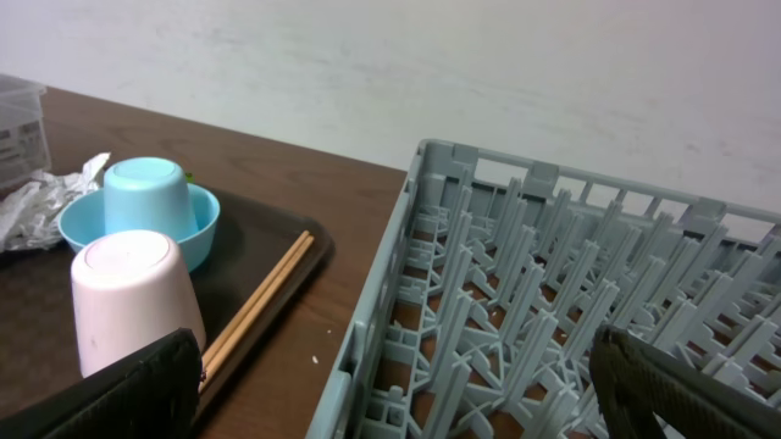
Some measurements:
> How much more forward travel do the fingers need to be level with the black tray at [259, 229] in mm?
301 mm
> How far forward until the jaws are level with the white cup in mm?
104 mm
> Tell me the sideways offset of the black tray relative to the end effector. Measure in mm.
136 mm to the left
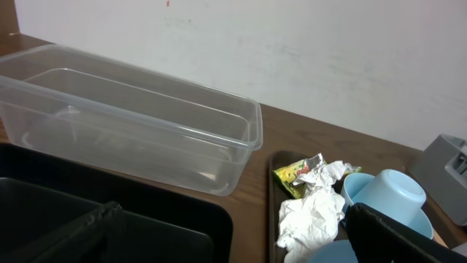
> How much more forward travel do the fingers need to be level with the black tray at [179, 227] in mm?
118 mm
> How far forward until the jaws are level with the light blue bowl at [357, 179] in mm?
210 mm
> Tell me the sideways offset of the black tray at [179, 227] relative to the end effector. Measure in mm.
61 mm to the left
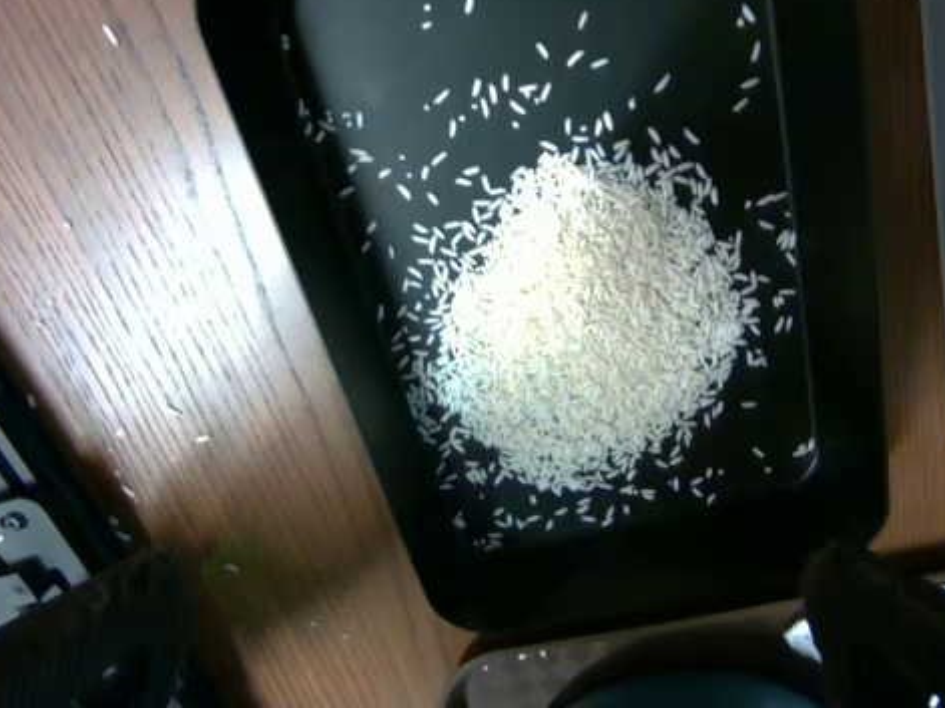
> How much more forward travel do the fingers need to be level with the black tray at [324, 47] in mm?
178 mm
> Tell me the sideways offset of the black tray relative to the end effector. Measure in mm.
58 mm to the left
